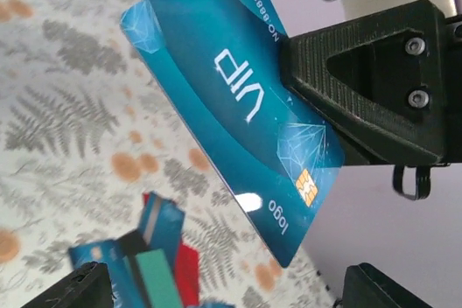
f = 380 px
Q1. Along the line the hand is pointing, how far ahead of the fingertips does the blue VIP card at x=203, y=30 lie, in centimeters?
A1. roughly 3.0cm

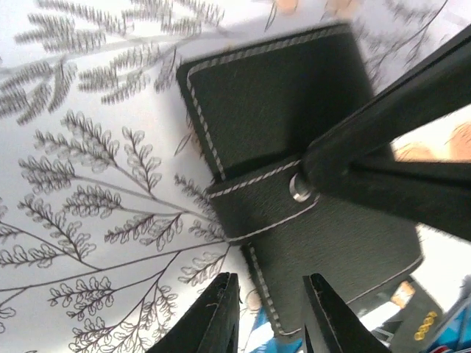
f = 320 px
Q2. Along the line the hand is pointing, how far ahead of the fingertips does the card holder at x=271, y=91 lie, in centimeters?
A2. roughly 4.3cm

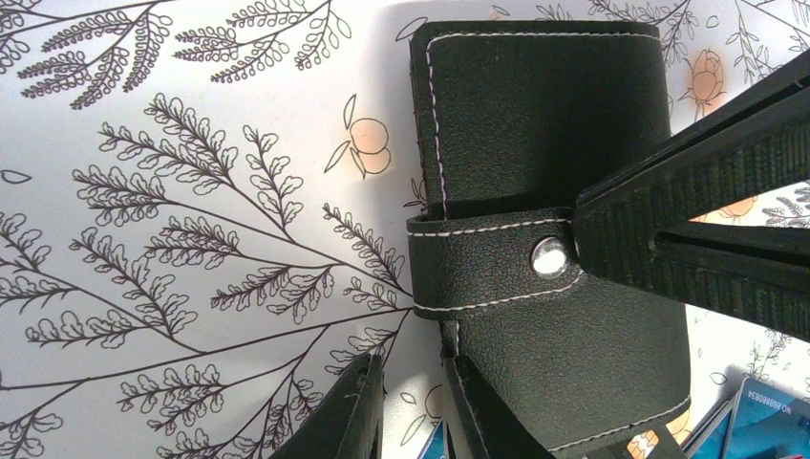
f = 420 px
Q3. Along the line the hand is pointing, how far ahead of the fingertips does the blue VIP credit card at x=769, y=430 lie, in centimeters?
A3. roughly 3.6cm

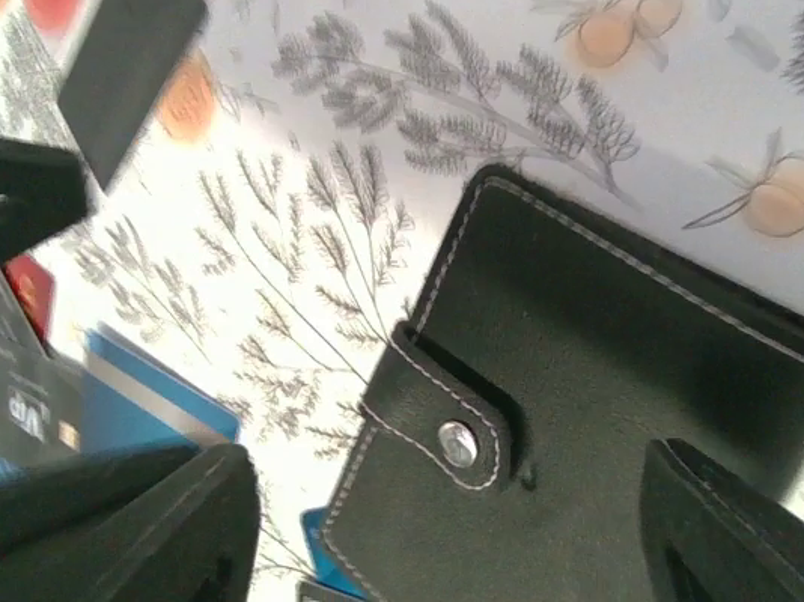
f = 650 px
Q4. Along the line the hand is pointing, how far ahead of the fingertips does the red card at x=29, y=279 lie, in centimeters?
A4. roughly 16.5cm

